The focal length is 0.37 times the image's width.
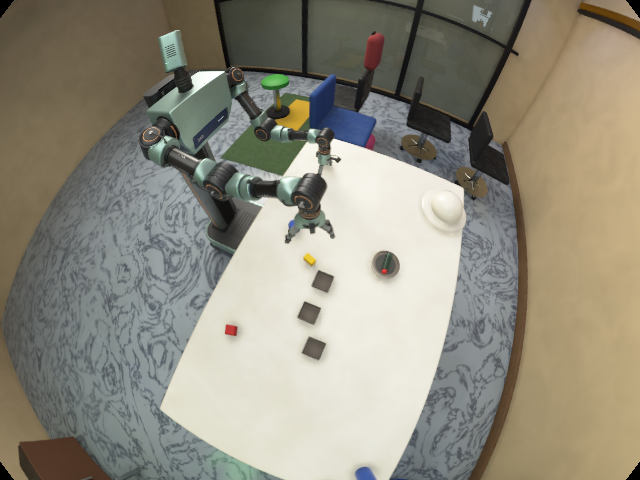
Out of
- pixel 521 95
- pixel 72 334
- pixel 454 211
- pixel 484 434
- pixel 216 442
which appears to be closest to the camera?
pixel 216 442

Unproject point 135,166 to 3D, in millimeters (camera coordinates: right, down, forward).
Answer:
(-2361, -940, 2247)

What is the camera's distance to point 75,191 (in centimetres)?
209.7

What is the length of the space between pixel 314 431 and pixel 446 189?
4.465 feet

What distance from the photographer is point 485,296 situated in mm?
1669

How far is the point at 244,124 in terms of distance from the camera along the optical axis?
253.3 cm

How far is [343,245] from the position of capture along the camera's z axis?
40.11 inches

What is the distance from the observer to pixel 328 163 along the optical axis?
4.055 feet

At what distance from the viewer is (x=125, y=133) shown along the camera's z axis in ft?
8.574

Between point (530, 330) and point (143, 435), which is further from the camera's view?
point (530, 330)

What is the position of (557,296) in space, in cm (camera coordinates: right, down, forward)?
(192.7, 45.8, 116.1)

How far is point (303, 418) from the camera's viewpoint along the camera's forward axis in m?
0.696

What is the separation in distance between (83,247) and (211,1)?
4171 mm

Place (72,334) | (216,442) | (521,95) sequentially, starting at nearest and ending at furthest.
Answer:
1. (216,442)
2. (72,334)
3. (521,95)

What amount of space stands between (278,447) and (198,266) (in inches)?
58.43

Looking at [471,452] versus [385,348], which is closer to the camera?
[385,348]

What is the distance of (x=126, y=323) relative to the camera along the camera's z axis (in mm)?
1448

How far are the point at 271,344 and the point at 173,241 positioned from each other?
60.77 inches

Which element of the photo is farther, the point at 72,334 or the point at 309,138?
the point at 72,334

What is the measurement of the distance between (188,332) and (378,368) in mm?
1416

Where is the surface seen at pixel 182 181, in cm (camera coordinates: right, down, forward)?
(-144.2, -61.3, 211.7)

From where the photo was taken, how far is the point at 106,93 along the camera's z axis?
2.300 metres

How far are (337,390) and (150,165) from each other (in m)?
2.990
